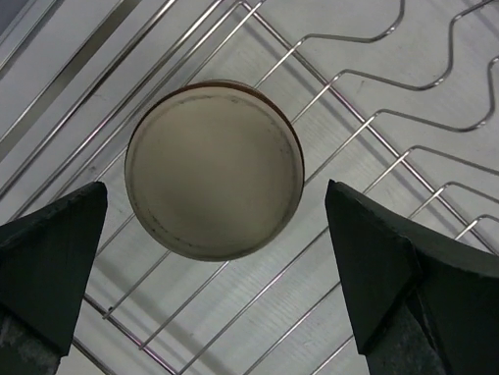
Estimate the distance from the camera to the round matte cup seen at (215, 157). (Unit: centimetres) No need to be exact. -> 13 centimetres
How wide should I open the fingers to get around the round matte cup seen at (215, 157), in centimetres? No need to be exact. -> 6 centimetres
